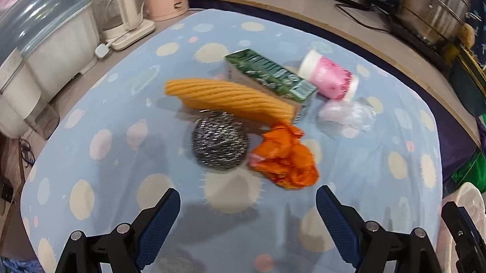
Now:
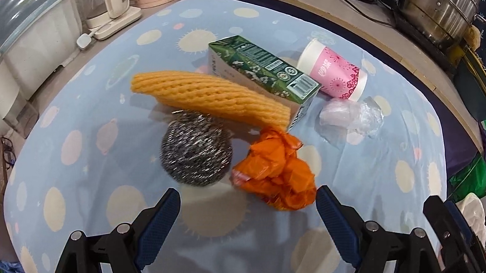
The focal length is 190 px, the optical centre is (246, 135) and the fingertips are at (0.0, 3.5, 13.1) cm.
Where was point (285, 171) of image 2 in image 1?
[291, 153]
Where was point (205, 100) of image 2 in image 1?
[228, 101]
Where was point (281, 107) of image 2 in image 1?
[287, 105]
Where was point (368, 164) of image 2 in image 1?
[362, 154]
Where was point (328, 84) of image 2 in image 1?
[325, 87]
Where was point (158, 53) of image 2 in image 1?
[178, 63]
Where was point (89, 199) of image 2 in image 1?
[119, 187]
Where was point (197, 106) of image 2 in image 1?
[222, 105]
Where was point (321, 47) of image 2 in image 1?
[319, 56]
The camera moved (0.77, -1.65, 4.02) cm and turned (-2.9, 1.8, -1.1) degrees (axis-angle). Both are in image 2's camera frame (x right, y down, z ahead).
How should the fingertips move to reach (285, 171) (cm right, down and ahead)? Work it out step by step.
In image 1: (291, 153)
Lens distortion: small
With the camera's turn undone = (291, 153) rotated by (2.9, -1.8, 1.1) degrees = (284, 144)
Shift in y = 144 - 171 = -27 px
Pixels from centre = 144 - 135 = 9 px
Depth = (focal length * move down - pixels from centre * move ahead) / shift = (190 * (-1.65) - 9 * 4.02) / (-27) = (-313.5 - 36.18) / (-27) = -349.68 / (-27) = 13.0 cm
Right of the camera = (x - centre x) * depth / focal length = (285 - 246) * 13.0 / 190 = 2.7 cm
Down from the camera = (y - centre y) * depth / focal length = (171 - 135) * 13.0 / 190 = 2.5 cm
Offset = (right, down, depth) - fingertips = (2.7, 2.5, 13.0) - (0.0, 3.5, 13.1) = (2.7, -1.0, -0.1) cm
Between the fingers? maybe
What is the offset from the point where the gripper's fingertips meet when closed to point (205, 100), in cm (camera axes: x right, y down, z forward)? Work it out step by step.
In image 1: (228, 101)
Lens distortion: small
With the camera's turn undone = (228, 101) rotated by (2.9, -1.8, 1.1) degrees = (222, 90)
Shift in x = 222 - 205 = 17 px
Pixels from centre = 222 - 246 = -24 px
Depth = (focal length * move right - pixels from centre * move ahead) / shift = (190 * 0.77 - (-24) * 4.02) / 17 = (146.3 - (-96.48)) / 17 = 242.78 / 17 = 14.3 cm
Right of the camera = (x - centre x) * depth / focal length = (205 - 246) * 14.3 / 190 = -3.1 cm
Down from the camera = (y - centre y) * depth / focal length = (100 - 135) * 14.3 / 190 = -2.6 cm
Offset = (right, down, depth) - fingertips = (-3.1, -2.6, 14.3) - (0.0, 3.5, 13.1) = (-3.1, -6.1, 1.2) cm
Between the fingers? no
